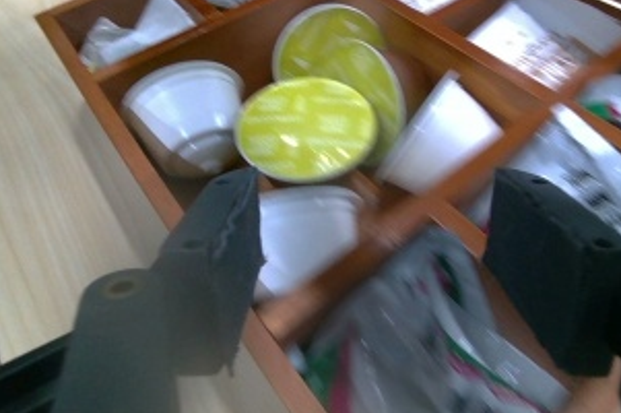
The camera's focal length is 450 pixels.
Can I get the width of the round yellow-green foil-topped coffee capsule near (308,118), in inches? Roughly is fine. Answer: 2in, roughly.
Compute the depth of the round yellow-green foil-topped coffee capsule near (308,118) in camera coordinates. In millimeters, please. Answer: The camera is 176mm from the round yellow-green foil-topped coffee capsule near (308,118).
